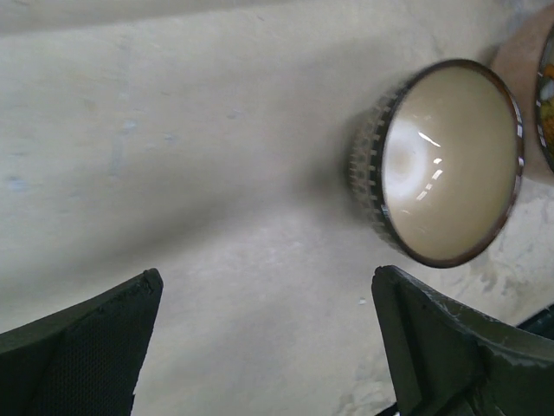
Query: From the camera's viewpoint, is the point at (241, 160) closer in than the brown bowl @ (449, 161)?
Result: yes
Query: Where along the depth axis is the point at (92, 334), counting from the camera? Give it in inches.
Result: That's 3.9 inches.
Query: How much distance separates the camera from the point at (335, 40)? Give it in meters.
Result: About 0.223 meters from the camera.
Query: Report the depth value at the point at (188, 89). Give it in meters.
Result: Estimated at 0.193 meters.
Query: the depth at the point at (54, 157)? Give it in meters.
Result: Depth: 0.174 meters.
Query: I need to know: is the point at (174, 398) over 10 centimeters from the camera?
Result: yes
